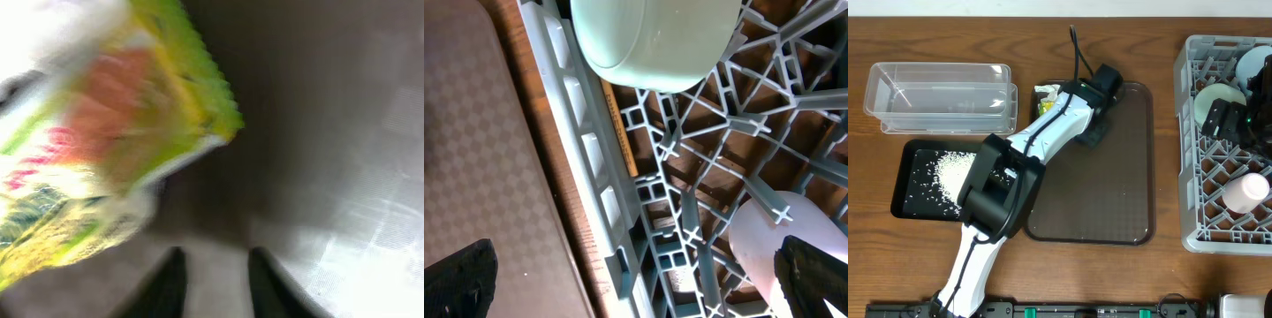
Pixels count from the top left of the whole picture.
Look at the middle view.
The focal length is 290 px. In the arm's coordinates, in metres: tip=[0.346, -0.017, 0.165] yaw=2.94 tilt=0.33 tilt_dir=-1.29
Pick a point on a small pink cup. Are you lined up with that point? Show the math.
Small pink cup: pixel (761, 237)
Where the gripper would land: (661, 174)
Error right in the image ≈ 0.070 m
Error up in the image ≈ -0.030 m
Image right, in the arm's axes = (cos(yaw), sin(yaw)) = (cos(2.94), sin(2.94)) = (-0.980, 0.200)
Image up, in the arm's axes = (-sin(yaw), cos(yaw)) = (-0.200, -0.980)
Move = error right × image right + error up × image up = 0.070 × (-0.980, 0.200) + (-0.030) × (-0.200, -0.980) = (-0.063, 0.043) m
Goal = tip + move = (0.346, -0.017) + (-0.063, 0.043) = (0.283, 0.026) m
Length of the move = √((-0.063)² + 0.043²) = 0.076 m
Lined up (within 0.02 m)? 0.076 ≥ 0.02, so no
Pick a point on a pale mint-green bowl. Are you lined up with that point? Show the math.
Pale mint-green bowl: pixel (652, 40)
Where the gripper would land: (661, 174)
Error right in the image ≈ 0.001 m
Error up in the image ≈ 0.087 m
Image right, in the arm's axes = (cos(yaw), sin(yaw)) = (cos(2.94), sin(2.94)) = (-0.980, 0.200)
Image up, in the arm's axes = (-sin(yaw), cos(yaw)) = (-0.200, -0.980)
Move = error right × image right + error up × image up = 0.001 × (-0.980, 0.200) + 0.087 × (-0.200, -0.980) = (-0.018, -0.085) m
Goal = tip + move = (0.346, -0.017) + (-0.018, -0.085) = (0.328, -0.102) m
Length of the move = √((-0.018)² + (-0.085)²) = 0.087 m
Lined up (within 0.02 m)? 0.087 ≥ 0.02, so no
